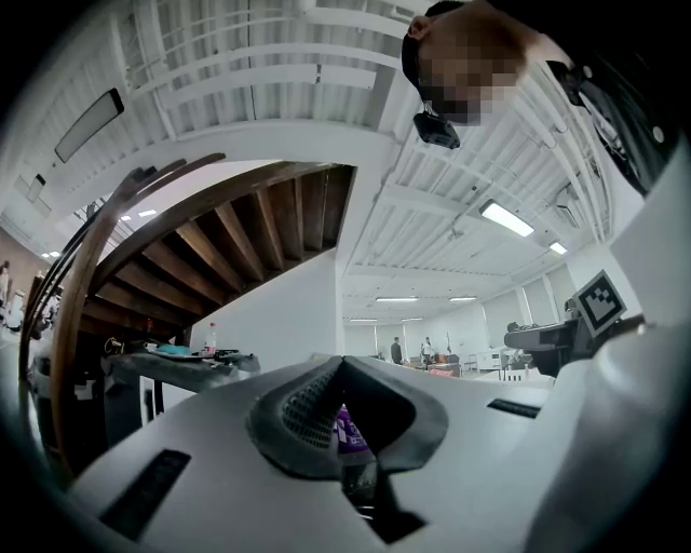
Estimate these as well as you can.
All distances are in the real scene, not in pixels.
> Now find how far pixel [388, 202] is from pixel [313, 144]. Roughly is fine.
approximately 0.8 m
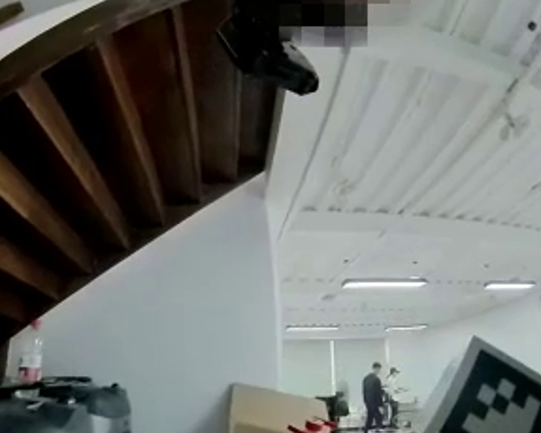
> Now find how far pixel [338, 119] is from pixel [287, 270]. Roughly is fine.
approximately 2.3 m
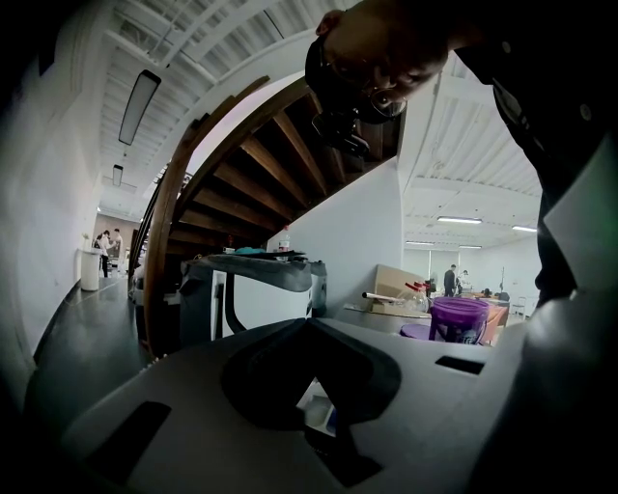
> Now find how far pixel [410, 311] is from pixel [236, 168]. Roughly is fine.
approximately 1.6 m
